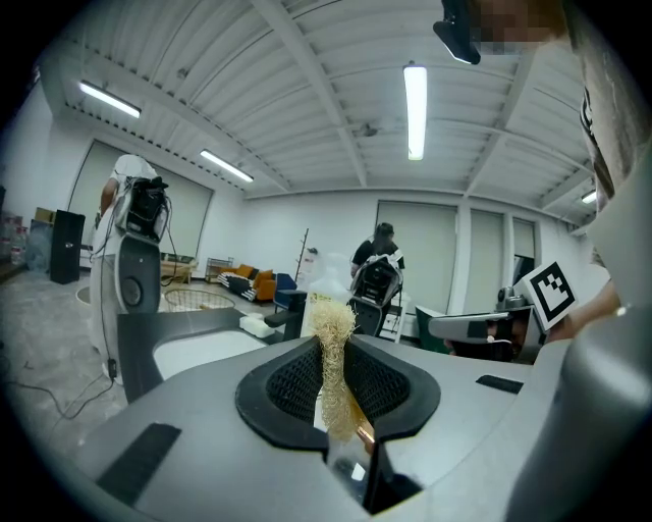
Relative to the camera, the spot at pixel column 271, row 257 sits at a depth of 3.87 meters.
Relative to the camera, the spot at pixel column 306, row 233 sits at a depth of 3.09 meters.
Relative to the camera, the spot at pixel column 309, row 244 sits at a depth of 3.52 meters.
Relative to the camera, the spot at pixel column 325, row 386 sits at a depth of 0.09 meters.
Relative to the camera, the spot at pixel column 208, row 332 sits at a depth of 0.39 meters.
